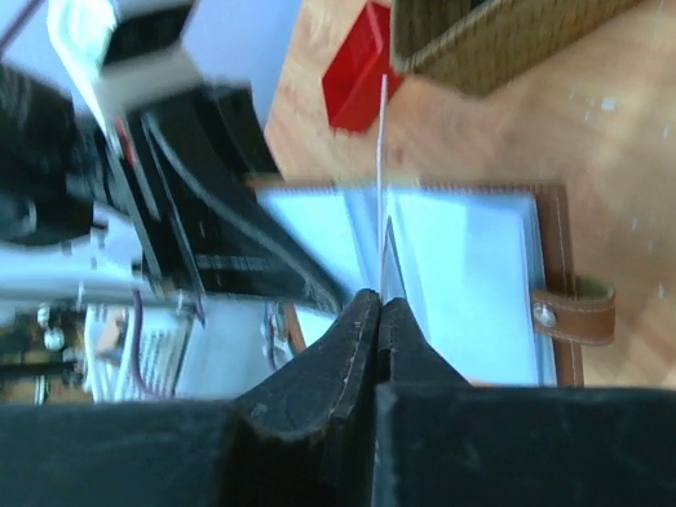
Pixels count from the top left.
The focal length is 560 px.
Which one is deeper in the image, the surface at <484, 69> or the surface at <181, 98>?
The surface at <484, 69> is the more distant one.

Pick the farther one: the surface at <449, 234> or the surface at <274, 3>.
That's the surface at <274, 3>.

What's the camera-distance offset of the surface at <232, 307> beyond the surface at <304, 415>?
Roughly 72.4 cm farther from the camera.

